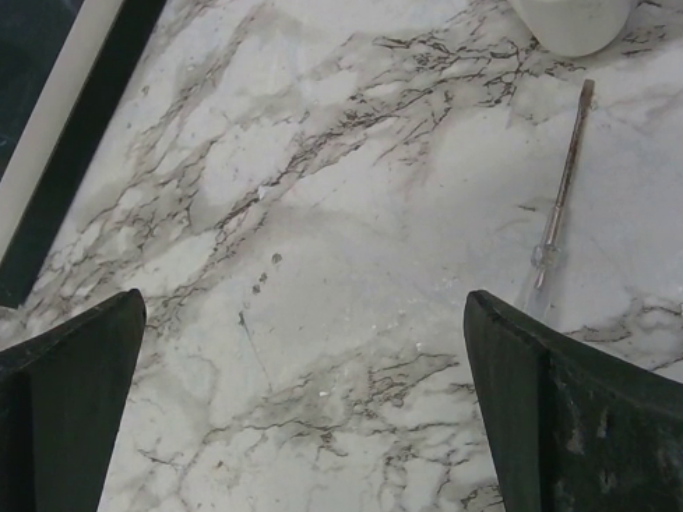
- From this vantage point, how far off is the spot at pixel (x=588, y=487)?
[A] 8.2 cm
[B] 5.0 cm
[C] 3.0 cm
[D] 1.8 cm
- A
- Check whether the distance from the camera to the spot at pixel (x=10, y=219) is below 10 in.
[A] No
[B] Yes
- A
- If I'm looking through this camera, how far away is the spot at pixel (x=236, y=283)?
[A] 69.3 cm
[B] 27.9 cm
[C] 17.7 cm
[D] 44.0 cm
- B
